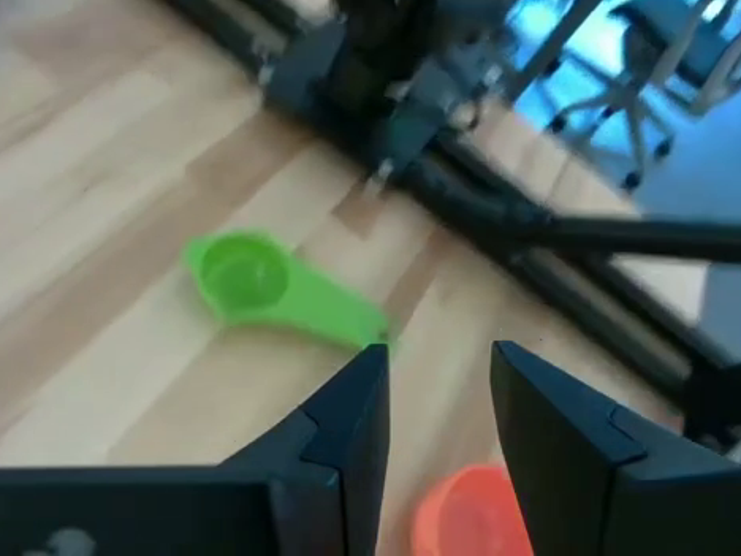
Operator: To drag the orange cup at <467, 525> away from the green measuring cup at <258, 285>, should I pull it rightward in the picture?
Robot: Yes.
Operator: If you scanned the image starting at its left edge, which would you reach last, the green measuring cup at <258, 285> or the orange cup at <467, 525>?
Robot: The orange cup.
